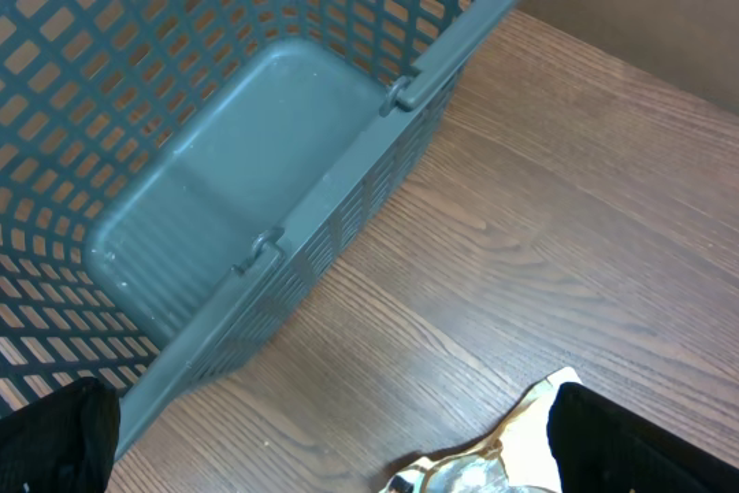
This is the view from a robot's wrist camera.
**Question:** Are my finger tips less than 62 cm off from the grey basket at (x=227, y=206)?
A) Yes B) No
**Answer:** A

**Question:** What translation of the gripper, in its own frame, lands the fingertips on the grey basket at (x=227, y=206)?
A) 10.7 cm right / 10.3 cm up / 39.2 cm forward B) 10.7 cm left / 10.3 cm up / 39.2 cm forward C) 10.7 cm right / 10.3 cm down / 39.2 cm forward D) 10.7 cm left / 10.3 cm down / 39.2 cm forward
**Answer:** D

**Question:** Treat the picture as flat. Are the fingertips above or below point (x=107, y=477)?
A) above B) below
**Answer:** A

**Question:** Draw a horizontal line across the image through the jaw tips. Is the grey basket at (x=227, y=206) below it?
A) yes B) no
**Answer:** B

